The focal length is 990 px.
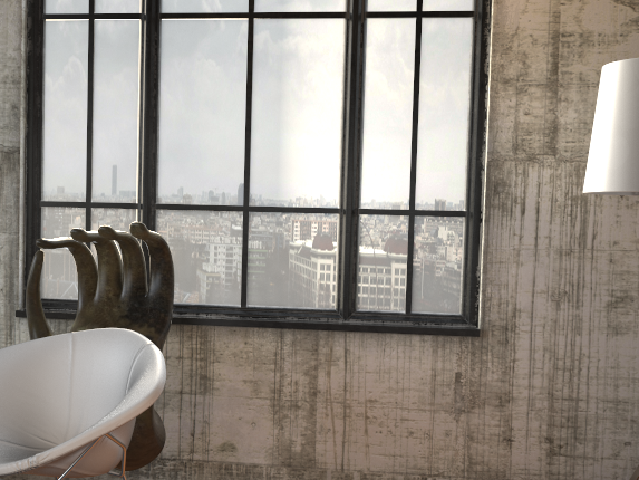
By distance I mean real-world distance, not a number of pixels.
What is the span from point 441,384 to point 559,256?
0.89 metres

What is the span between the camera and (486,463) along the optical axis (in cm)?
523

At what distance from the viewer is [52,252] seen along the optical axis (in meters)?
5.47

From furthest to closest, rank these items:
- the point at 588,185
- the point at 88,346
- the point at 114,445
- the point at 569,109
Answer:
the point at 569,109 > the point at 588,185 > the point at 88,346 > the point at 114,445

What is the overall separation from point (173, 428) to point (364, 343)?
1142mm

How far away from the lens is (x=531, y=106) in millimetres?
5180

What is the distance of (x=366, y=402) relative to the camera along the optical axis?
5.27 meters

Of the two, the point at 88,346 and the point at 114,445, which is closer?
the point at 114,445

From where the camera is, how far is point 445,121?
531cm

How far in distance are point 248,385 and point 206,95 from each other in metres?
1.59

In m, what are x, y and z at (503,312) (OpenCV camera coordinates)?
(0.95, 0.37, 5.21)

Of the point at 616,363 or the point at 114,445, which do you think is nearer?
the point at 114,445

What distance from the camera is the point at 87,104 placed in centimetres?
543

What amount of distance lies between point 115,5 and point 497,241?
243 cm

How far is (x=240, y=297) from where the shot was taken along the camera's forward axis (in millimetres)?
5403

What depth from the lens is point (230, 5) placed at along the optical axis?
5.37 meters

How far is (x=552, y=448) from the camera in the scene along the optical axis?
17.1 feet

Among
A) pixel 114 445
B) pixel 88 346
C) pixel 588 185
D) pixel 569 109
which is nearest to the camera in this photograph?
pixel 114 445

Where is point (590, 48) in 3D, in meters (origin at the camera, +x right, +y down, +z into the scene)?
(1.35, -0.96, 5.15)

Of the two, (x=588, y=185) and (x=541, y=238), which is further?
(x=541, y=238)

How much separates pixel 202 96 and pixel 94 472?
2.33 m

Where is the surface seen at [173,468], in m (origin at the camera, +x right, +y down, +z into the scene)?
(-0.80, 1.25, 5.34)

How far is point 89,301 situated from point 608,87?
2647 mm
